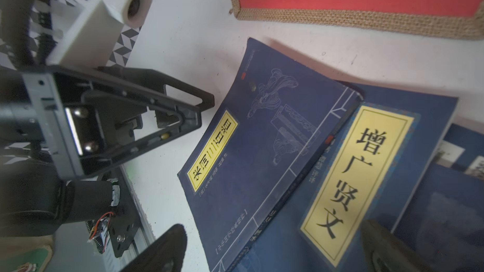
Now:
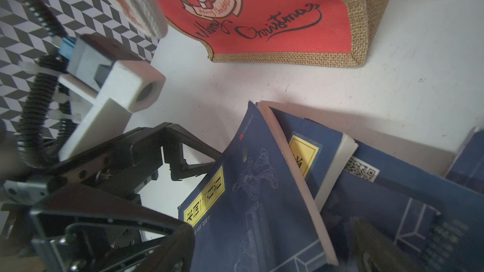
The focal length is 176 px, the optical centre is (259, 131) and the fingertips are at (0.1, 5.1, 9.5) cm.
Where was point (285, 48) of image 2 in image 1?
[358, 5]
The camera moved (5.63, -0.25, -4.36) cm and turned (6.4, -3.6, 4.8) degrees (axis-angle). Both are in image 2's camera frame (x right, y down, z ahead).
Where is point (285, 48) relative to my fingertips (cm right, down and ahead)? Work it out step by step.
In image 1: (358, 5)
Lens distortion: small
Without the rotation = (358, 5) rotated by (-6.4, 3.6, -4.8) degrees = (355, 21)
Disparity in x = 355 − 285 = 70 px
Pixels from centre = 355 − 259 = 96 px
Depth = (focal length × move right − pixels from centre × move ahead) / disparity = (176 × 5.63 − 96 × (-4.36)) / 70 = (990.88 − (-418.56)) / 70 = 1409.44 / 70 = 20.1 cm
Right of the camera ≈ 3.0 cm
Down from the camera ≈ -8.9 cm
Offset = (right, down, depth) − fingertips = (3.0, -8.9, 20.1) − (0.1, 5.1, 9.5) = (2.9, -14.0, 10.6) cm
If I closed now, would that point be between the fingertips? no
